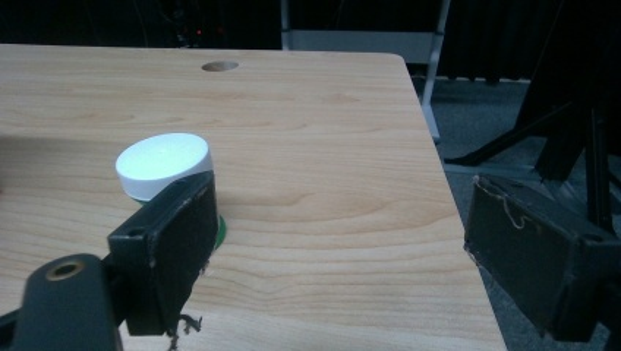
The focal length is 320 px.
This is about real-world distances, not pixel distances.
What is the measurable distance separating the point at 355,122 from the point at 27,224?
247 mm

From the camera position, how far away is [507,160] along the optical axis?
129.0cm

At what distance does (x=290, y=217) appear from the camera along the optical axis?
0.191m

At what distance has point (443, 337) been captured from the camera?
0.131 metres

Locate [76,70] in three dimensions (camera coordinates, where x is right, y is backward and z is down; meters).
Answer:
(-0.314, -0.425, -0.141)

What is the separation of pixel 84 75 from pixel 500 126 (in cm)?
169.4

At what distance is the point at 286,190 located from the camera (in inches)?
8.30

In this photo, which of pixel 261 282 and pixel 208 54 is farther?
pixel 208 54

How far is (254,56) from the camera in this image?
476mm

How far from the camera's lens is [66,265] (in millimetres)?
61

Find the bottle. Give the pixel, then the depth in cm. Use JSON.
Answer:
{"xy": [166, 167], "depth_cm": 13.7}

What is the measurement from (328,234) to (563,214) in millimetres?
121

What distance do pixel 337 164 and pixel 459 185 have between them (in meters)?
1.061

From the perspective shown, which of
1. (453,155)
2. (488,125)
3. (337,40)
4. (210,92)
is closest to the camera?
(210,92)

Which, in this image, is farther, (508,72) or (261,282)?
(508,72)

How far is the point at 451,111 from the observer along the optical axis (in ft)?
5.605

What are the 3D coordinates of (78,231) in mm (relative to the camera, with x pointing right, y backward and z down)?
(-133, -181, 33)

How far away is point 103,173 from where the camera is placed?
22.9cm
